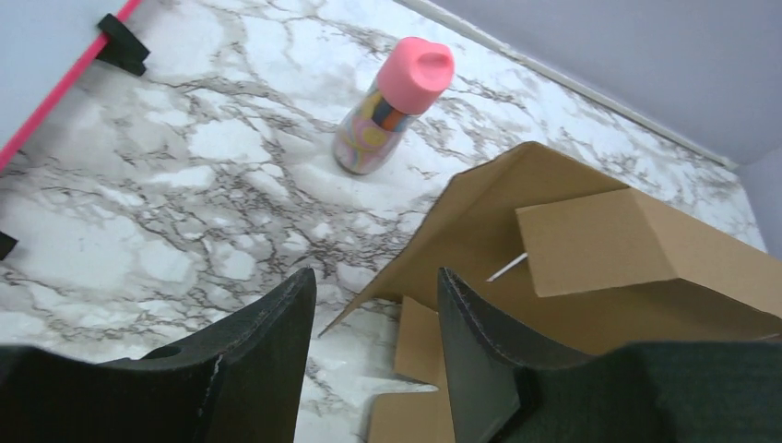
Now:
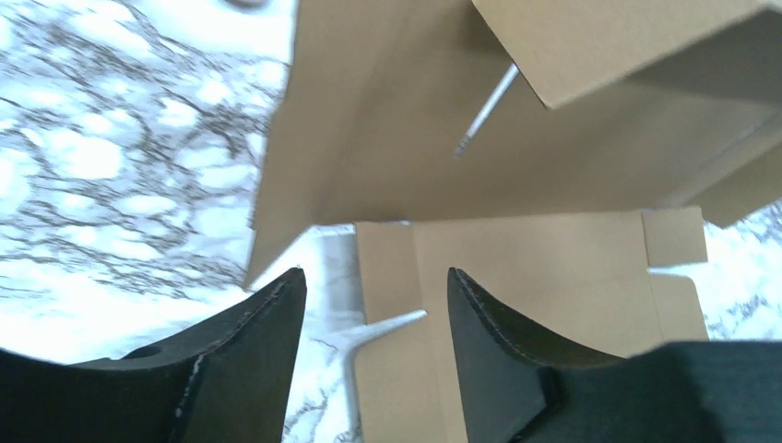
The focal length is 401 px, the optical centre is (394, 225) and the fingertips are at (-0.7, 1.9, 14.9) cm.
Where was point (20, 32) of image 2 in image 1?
[218, 178]
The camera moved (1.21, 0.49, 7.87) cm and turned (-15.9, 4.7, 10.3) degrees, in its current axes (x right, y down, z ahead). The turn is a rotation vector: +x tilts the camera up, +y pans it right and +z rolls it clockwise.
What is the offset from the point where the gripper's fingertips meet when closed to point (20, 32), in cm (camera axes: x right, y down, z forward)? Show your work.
In image 1: (218, 178)
Lens distortion: small
With the camera's turn undone = (218, 178) rotated by (15.9, -4.7, -10.3) degrees = (147, 94)
Disparity in x = 147 - 20 = 127 px
Pixels from centre = 147 - 394 = -247 px
Depth = (focal length · move right - pixels from centre · move ahead) / disparity = (401 · 1.21 - (-247) · 7.87) / 127 = (485.21 - (-1943.89)) / 127 = 2429.1 / 127 = 19.1 cm
Right of the camera ≈ -18.0 cm
Down from the camera ≈ -9.3 cm
From the fingertips = (right, down, depth) - fingertips = (-18.0, -9.3, 19.1) - (-0.7, 1.9, 14.9) = (-17.3, -11.2, 4.2) cm
Would the fingertips close on that exact spot? no
